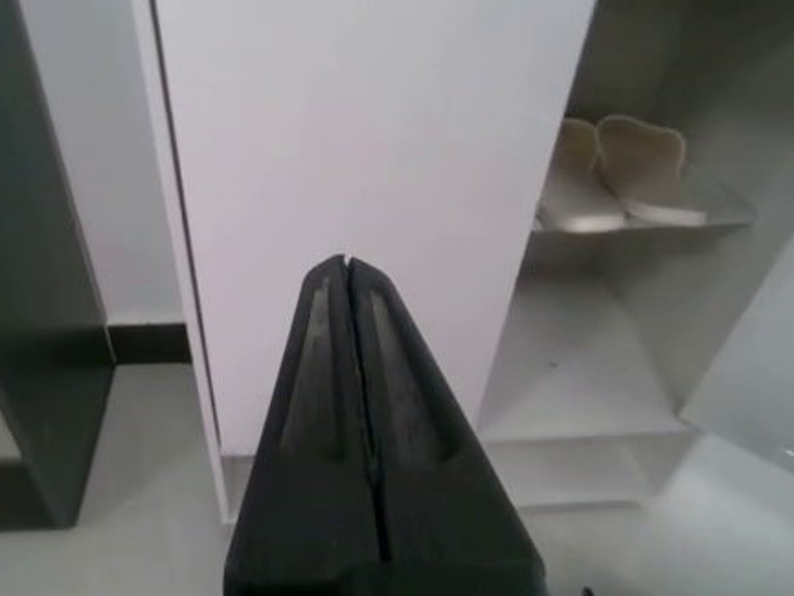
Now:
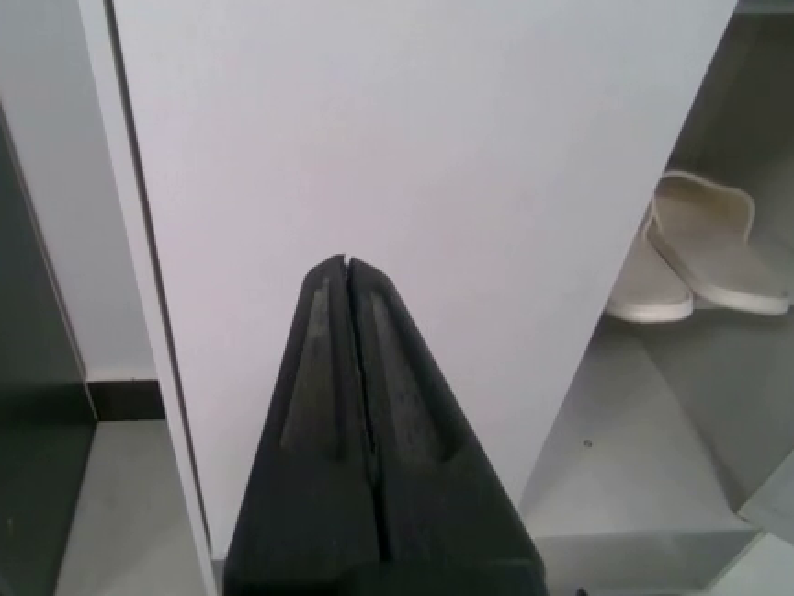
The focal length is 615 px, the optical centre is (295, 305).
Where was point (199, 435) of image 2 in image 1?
[213, 329]
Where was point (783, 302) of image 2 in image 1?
[701, 215]
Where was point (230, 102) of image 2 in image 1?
[238, 32]
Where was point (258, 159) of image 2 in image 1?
[260, 79]
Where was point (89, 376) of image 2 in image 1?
[109, 320]
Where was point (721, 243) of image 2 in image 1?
[655, 174]
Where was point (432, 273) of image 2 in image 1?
[400, 177]
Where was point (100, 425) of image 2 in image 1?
[118, 368]
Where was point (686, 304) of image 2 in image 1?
[619, 219]
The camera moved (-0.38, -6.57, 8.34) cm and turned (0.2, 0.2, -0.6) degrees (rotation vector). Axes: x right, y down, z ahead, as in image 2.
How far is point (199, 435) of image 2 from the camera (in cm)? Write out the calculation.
Match in image 1: (213, 329)
Lens distortion: small
Corrected for the turn = (213, 329) rotated by (-0.2, -0.2, 0.6) degrees = (211, 330)
Parallax in y = 330 − 435 = -105 px
Pixels from centre = 330 − 305 = 25 px
Depth = (focal length × move down − pixels from centre × move ahead) ÷ parallax = (615 × (-6.57) − 25 × 8.34) ÷ (-105) = (-4040.55 − 208.5) ÷ (-105) = -4249.05 ÷ (-105) = 40.5 cm
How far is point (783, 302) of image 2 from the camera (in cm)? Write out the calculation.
Match in image 1: (701, 215)
Lens distortion: small
Corrected for the turn = (701, 215) rotated by (-0.2, -0.2, 0.6) degrees = (699, 222)
Parallax in x = 699 − 783 = -84 px
Pixels from centre = 699 − 295 = 404 px
Depth = (focal length × move right − pixels from centre × move ahead) ÷ parallax = (615 × (-0.38) − 404 × 8.34) ÷ (-84) = (-233.7 − 3369.36) ÷ (-84) = -3603.06 ÷ (-84) = 42.9 cm
